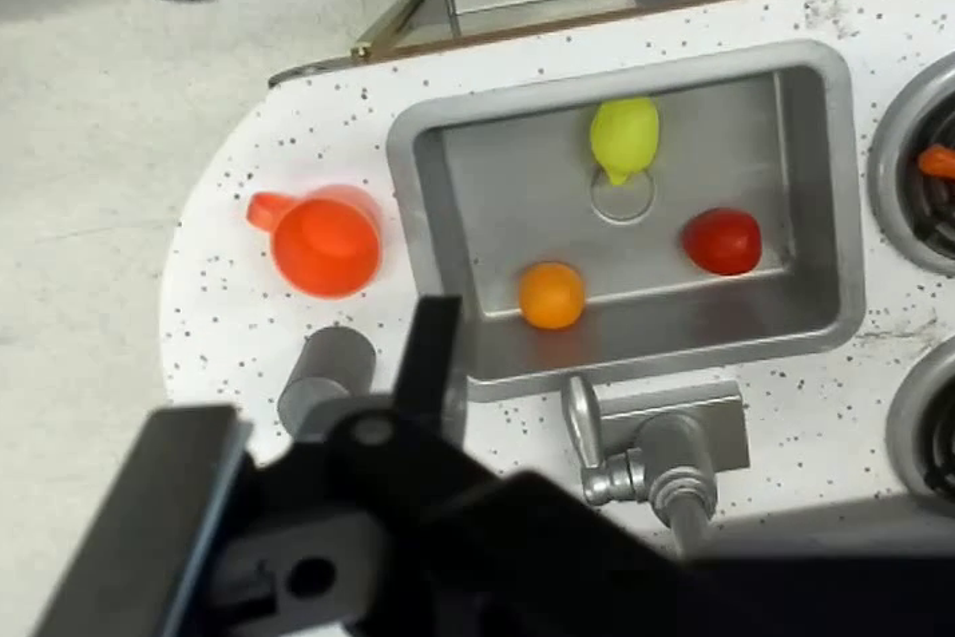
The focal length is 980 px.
Q1. What should the robot do to move the orange cup at x=323, y=225 to where the lemon at x=626, y=121 is? Give the distances along the camera's left/right, up/down and forward/back. (Unit: inches)
A1. 6 to the right, 2 up and 2 forward

Q2. If the gripper fingers can only open to 1 inch, is the orange cup narrow enough to fit between them?
A2. no

